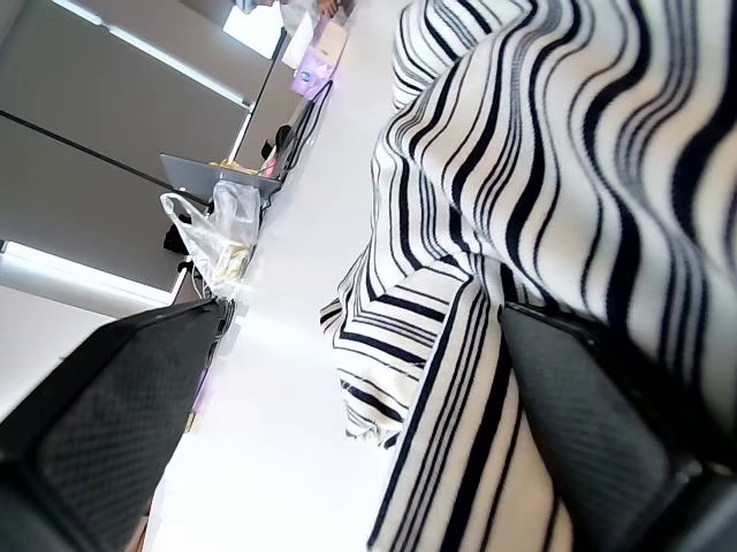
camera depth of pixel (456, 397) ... 8.7 centimeters.
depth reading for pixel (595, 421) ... 5.8 centimeters.
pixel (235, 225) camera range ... 81.8 centimeters.
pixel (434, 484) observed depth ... 7.7 centimeters.
